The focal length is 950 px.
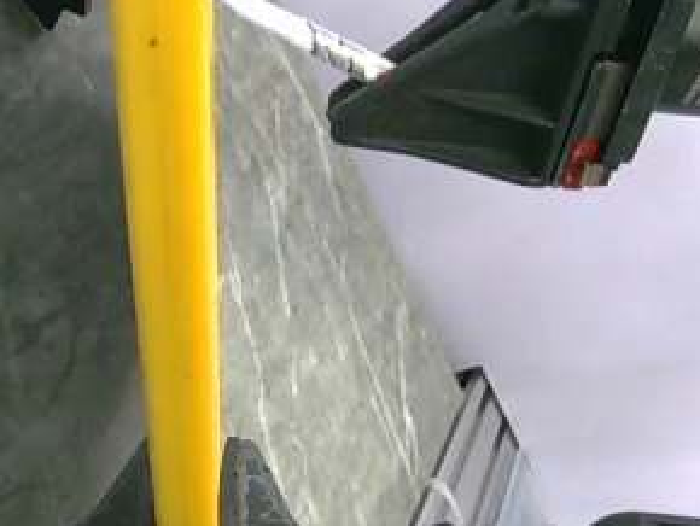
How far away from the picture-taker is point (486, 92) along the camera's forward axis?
1.123 feet

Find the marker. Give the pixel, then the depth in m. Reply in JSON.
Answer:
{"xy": [300, 32], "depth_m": 0.335}

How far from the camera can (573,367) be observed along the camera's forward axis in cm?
70.6

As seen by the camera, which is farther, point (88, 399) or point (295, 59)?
point (295, 59)

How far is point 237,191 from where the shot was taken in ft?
1.592

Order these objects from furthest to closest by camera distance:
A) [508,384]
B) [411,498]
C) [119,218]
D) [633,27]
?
1. [508,384]
2. [411,498]
3. [119,218]
4. [633,27]

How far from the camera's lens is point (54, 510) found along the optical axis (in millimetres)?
288

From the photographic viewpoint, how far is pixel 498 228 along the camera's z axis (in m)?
0.681

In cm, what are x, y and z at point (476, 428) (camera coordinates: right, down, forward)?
(8.8, 11.7, 66.8)

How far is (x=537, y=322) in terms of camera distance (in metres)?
0.700

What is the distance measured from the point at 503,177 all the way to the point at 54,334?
0.555 ft

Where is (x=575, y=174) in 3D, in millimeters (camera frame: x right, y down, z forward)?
(79, -30, 349)

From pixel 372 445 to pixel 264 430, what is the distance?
0.111m

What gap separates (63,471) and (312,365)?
20.5cm

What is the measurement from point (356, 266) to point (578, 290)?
18.3 centimetres

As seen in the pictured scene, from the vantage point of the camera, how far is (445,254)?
2.286ft

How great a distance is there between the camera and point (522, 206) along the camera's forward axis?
669mm
